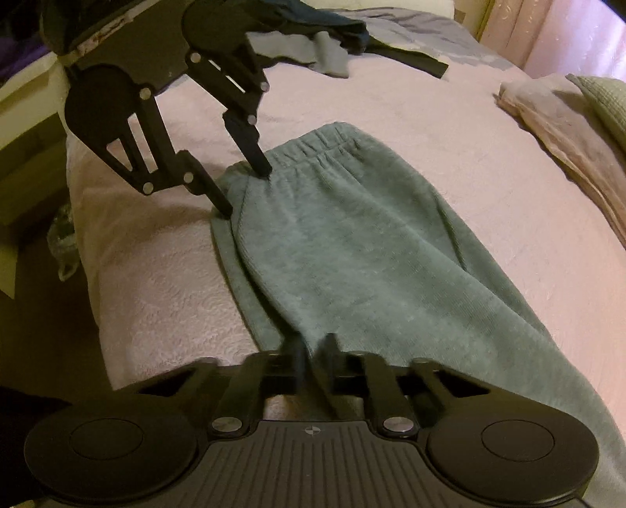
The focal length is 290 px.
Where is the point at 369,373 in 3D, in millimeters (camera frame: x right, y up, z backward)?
(19, -30, -81)

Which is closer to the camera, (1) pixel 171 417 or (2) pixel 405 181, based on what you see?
(1) pixel 171 417

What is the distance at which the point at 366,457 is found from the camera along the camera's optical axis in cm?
4.8

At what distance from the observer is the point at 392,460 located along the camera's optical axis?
0.046 meters

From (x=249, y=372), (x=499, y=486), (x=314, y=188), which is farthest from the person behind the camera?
(x=314, y=188)

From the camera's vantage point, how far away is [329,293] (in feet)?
0.512

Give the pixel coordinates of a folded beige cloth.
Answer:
(556, 129)

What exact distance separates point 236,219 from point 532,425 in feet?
0.567

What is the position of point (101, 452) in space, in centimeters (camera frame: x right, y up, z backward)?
(-4.2, -3.7, -4.0)

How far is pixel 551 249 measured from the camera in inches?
9.86

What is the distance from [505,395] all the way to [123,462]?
0.092m

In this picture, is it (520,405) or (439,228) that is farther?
(439,228)

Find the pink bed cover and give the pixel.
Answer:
(157, 281)

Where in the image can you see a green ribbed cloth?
(603, 102)

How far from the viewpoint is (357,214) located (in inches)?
7.33

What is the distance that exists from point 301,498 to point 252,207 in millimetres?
164

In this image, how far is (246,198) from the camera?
0.596 feet

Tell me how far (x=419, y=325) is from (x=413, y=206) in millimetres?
112

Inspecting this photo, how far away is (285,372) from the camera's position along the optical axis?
0.089 meters

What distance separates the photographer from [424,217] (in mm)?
220
